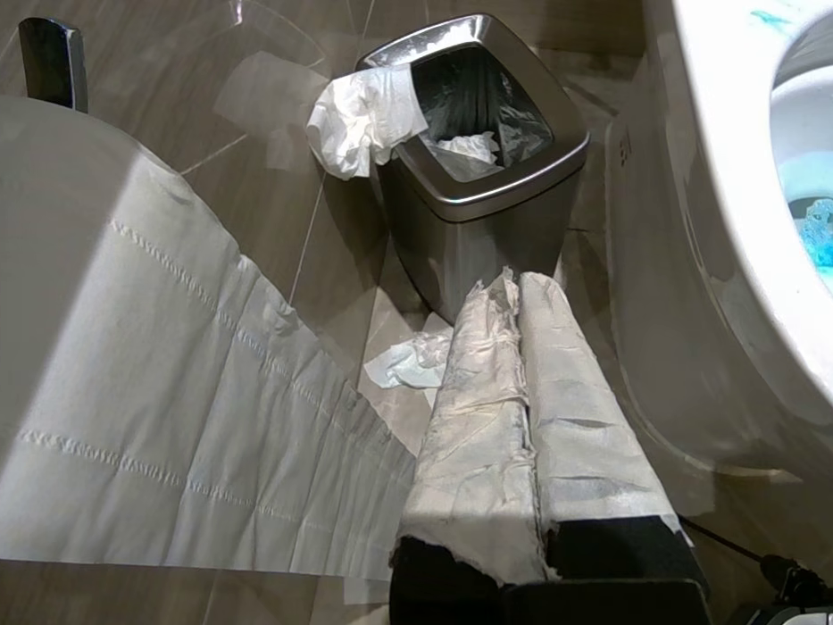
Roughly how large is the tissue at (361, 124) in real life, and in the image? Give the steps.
Actual span ≈ 10.4 cm
Edge pixels: (308, 140), (420, 107)
Apparent span = sqrt((420 - 308)^2 + (140 - 107)^2) = 117 px
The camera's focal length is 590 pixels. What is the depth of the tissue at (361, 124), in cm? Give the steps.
Depth = focal length * actual span / apparent span = 590 * 10.4 / 117 = 52.4 cm
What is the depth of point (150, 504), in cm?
15.8
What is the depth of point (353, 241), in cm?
67.9
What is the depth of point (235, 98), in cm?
37.2
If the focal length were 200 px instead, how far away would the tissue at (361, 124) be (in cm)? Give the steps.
Depth = focal length * actual span / apparent span = 200 * 10.4 / 117 = 17.8 cm
